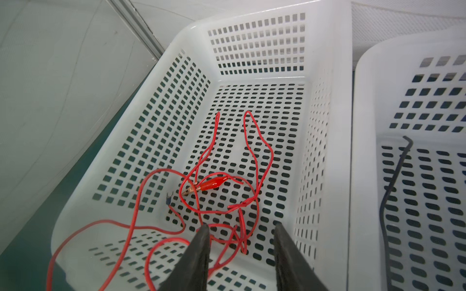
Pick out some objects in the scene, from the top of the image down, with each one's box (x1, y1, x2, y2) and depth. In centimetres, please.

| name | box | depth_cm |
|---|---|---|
| white plastic basket | [52, 0, 351, 290] | 28.2 |
| red alligator clip | [182, 176, 229, 195] | 23.8 |

